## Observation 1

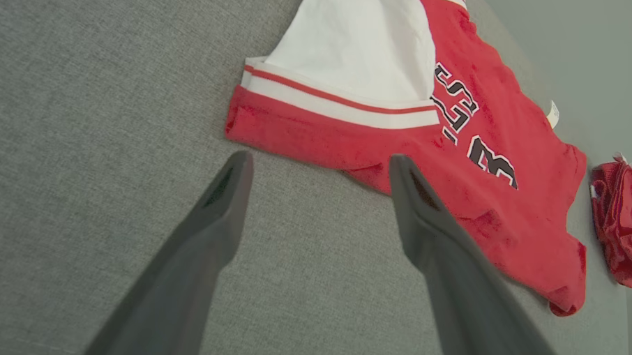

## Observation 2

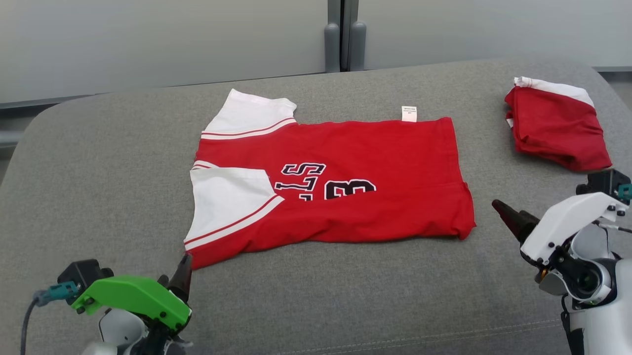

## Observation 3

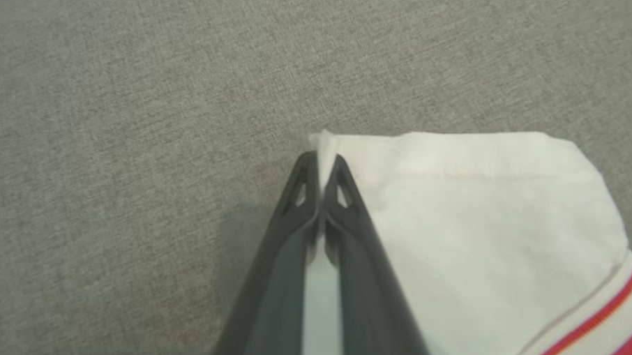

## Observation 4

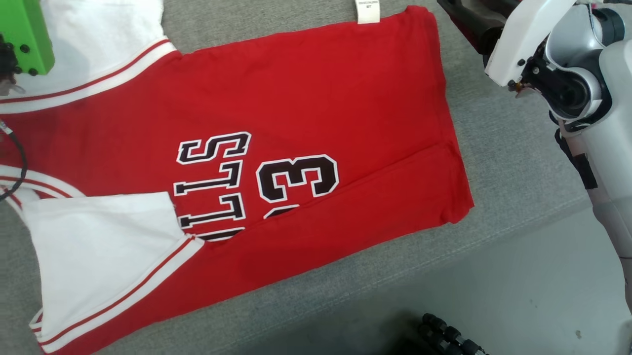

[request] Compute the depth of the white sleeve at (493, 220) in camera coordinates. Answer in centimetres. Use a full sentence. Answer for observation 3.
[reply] From where the picture was taken, the white sleeve at (493, 220) is about 12.2 cm away.
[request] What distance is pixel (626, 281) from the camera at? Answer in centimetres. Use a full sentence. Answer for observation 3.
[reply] The photo places pixel (626, 281) at a depth of 11.7 cm.
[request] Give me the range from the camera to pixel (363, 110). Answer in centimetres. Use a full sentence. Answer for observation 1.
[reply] The distance between the camera and pixel (363, 110) comes out to 21.5 cm.
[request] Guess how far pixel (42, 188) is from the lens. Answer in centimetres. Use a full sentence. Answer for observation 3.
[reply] Measured from the camera, pixel (42, 188) is 11.9 cm away.
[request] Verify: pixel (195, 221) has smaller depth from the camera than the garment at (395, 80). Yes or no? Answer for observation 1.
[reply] Yes.
